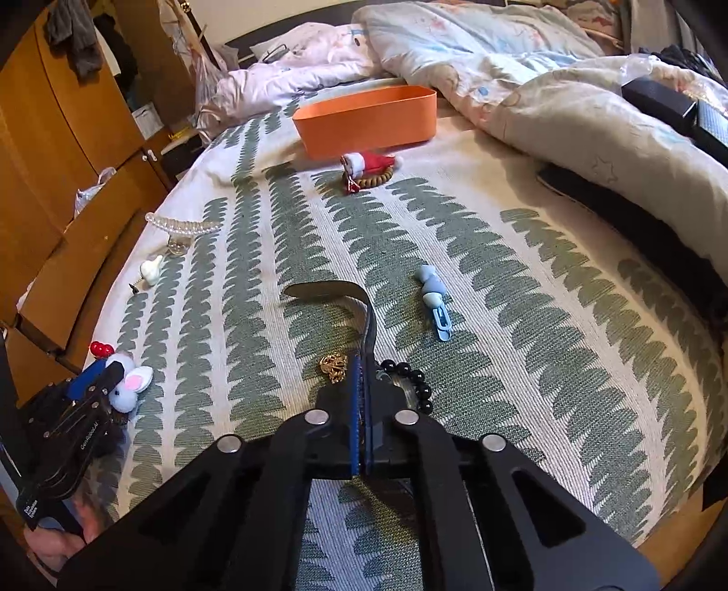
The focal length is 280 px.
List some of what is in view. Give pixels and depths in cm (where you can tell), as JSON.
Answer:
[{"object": "gold chain", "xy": [333, 365]}, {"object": "duvet", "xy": [568, 104]}, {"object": "blue clip", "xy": [434, 302], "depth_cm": 16.8}, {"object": "dark wristwatch strap", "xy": [361, 295], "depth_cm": 19.2}, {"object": "Santa hat bracelet", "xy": [371, 171]}, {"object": "black bead bracelet", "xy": [412, 379]}]

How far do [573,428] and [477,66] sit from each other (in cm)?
54.0

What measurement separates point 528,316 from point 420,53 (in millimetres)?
791

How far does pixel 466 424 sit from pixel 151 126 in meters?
2.12

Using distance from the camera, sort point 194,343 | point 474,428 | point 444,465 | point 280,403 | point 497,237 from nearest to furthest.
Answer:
point 444,465, point 474,428, point 280,403, point 497,237, point 194,343

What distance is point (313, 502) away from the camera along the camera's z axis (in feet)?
0.41

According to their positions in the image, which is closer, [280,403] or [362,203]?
[280,403]

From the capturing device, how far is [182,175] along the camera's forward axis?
1.37 meters

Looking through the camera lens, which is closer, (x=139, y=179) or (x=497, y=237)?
(x=497, y=237)

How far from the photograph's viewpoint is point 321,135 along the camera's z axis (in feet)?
1.04

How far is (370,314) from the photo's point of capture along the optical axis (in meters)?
0.18

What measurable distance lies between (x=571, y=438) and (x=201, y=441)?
23.9 centimetres

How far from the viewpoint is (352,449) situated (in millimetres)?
69

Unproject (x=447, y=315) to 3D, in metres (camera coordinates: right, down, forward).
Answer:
(0.052, 0.014, 0.163)

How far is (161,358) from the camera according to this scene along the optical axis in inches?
8.86

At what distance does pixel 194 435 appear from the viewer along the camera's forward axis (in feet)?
0.55

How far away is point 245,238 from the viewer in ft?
0.99

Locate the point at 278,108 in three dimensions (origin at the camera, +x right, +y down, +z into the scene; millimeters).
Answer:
(-261, -590, 743)
